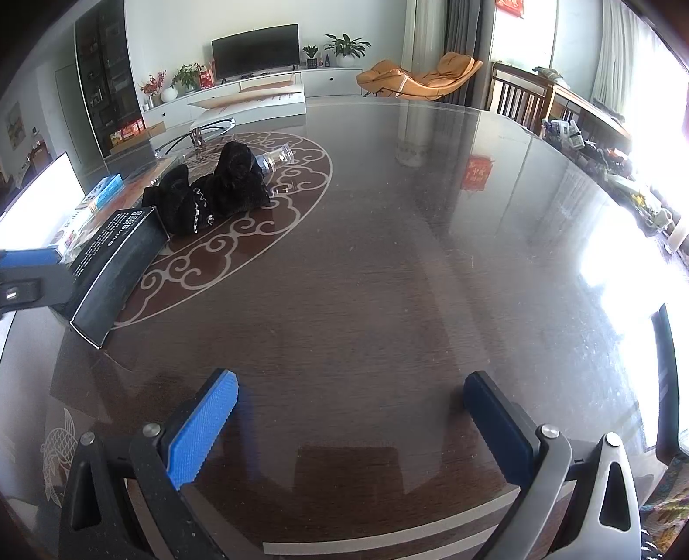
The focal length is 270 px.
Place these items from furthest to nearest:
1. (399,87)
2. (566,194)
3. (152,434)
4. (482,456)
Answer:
1. (399,87)
2. (566,194)
3. (482,456)
4. (152,434)

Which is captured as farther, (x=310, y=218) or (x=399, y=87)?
(x=399, y=87)

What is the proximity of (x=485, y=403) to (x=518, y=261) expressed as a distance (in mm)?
124

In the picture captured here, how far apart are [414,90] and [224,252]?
2.007 metres

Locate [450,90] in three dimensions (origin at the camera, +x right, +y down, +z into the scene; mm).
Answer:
(821, -1509, 1617)

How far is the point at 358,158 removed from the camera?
26.4 cm

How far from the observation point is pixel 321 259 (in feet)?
0.547

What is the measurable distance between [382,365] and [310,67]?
307.6cm

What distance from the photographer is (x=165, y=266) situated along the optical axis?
0.551ft

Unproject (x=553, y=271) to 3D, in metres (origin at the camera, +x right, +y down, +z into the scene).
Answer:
(0.160, -0.009, 0.161)

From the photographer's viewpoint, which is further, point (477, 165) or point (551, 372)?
point (477, 165)

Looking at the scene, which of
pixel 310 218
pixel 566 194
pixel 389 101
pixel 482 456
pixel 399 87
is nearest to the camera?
pixel 482 456

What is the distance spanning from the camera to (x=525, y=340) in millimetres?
126

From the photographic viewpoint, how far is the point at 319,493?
84 mm

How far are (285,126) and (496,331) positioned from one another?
38.3 centimetres

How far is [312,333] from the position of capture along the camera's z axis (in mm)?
133

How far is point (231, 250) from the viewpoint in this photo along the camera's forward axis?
0.175 meters

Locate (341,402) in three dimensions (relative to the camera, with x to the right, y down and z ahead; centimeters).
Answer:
(-0.2, 5.4, 11.0)

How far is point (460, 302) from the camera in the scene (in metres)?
0.144

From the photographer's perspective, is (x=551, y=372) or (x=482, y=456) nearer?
(x=482, y=456)

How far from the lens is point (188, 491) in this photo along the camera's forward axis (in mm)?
78

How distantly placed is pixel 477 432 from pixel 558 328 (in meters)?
0.092

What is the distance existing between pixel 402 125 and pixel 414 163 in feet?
0.472
